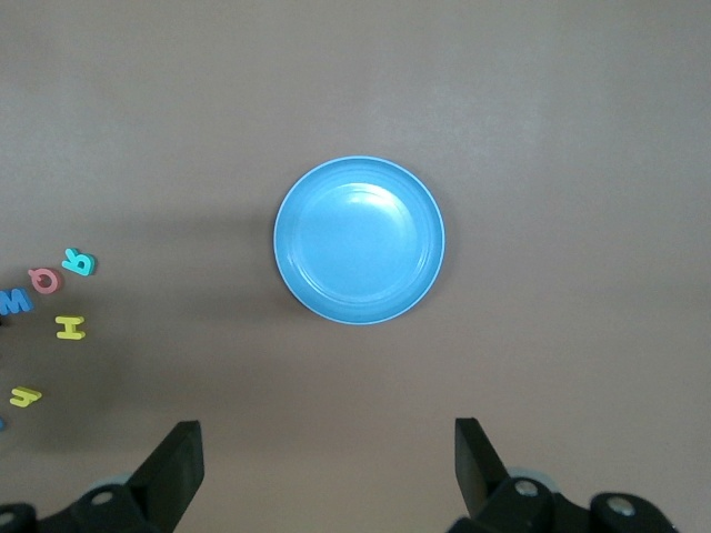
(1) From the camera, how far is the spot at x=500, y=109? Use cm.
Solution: Estimated at 48.7 cm.
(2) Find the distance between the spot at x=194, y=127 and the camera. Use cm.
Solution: The camera is 49.9 cm from the spot at x=194, y=127.
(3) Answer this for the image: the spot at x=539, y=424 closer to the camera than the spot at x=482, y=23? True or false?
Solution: False.
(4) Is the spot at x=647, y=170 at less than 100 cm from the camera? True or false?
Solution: True.
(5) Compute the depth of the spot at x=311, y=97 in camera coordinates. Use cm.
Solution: Maybe 49.0 cm.
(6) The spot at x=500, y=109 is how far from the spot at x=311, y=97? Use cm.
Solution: Looks like 21.6 cm.
